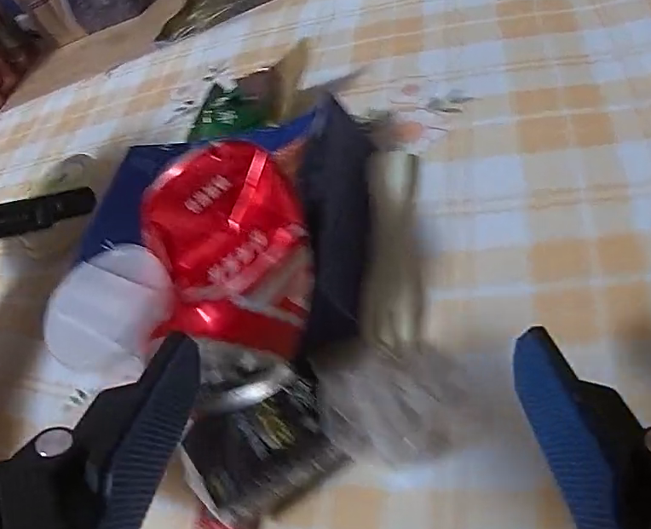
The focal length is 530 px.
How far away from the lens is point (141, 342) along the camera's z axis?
197 millimetres

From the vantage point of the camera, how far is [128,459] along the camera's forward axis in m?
0.083

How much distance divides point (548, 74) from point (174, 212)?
21.5cm

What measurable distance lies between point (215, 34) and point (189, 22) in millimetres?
131

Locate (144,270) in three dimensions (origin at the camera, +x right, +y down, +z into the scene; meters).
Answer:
(-0.079, 0.004, 0.221)

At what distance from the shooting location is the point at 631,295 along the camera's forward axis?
18.4 cm

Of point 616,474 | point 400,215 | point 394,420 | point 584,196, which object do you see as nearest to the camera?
point 616,474

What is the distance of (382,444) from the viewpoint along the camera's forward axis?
0.594 feet

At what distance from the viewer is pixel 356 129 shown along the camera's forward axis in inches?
10.58

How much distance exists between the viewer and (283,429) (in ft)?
0.621

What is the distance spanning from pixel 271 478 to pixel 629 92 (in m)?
0.254

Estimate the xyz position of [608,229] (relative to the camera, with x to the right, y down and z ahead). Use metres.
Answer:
(0.122, -0.013, 0.203)

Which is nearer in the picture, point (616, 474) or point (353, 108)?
point (616, 474)

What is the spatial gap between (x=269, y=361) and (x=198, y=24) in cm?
47.9

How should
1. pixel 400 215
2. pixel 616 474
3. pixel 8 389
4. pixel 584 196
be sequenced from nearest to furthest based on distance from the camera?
pixel 616 474 → pixel 584 196 → pixel 400 215 → pixel 8 389

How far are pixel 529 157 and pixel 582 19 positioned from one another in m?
0.129

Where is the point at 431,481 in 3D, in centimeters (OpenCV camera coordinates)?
(3.7, 8.0, 17.7)

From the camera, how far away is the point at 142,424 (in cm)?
9.0

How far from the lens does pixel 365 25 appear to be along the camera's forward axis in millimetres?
360

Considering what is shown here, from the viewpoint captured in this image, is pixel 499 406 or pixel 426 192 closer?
pixel 499 406

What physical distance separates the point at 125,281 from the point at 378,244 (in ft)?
0.383

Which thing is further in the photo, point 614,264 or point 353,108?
point 353,108

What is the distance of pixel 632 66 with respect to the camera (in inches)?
9.63
